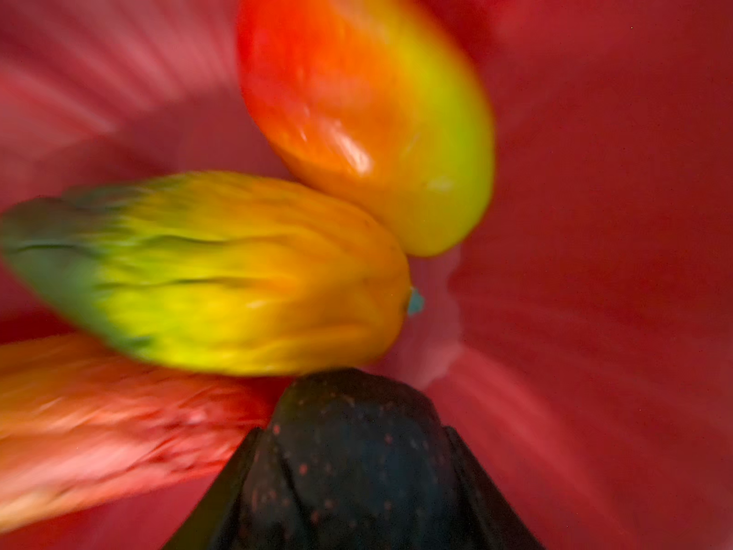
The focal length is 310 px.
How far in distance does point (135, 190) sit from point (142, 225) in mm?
11

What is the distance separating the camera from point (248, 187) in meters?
0.075

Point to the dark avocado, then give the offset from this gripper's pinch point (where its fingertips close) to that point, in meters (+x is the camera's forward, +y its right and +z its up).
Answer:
(357, 476), offset (-0.031, 0.002, 0.009)

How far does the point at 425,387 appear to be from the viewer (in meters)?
0.126

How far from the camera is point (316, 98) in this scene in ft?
0.221

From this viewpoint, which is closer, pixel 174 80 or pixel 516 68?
pixel 516 68

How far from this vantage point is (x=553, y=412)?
0.099 meters

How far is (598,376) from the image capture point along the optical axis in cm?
8.9

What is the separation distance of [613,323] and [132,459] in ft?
0.436

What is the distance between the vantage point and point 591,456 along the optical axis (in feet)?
0.302

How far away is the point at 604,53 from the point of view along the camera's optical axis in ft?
0.220

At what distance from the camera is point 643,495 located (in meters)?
0.084

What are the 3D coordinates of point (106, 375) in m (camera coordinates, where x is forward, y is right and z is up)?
(0.084, -0.071, -0.026)

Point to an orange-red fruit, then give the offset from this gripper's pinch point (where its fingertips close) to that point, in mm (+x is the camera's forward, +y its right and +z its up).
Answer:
(72, 419), offset (-17, -72, 13)

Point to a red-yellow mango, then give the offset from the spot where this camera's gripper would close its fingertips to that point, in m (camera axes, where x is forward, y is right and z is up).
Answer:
(372, 129), offset (-0.028, 0.005, 0.078)

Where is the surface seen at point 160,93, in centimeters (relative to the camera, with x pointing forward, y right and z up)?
(10.2, -7.1, 5.8)

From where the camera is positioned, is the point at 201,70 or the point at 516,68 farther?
the point at 201,70

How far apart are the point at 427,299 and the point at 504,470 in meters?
0.059

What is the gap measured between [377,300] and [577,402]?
67mm

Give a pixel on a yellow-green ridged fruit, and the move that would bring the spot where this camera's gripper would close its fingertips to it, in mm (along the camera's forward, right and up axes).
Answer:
[216, 275], offset (-27, -31, 48)
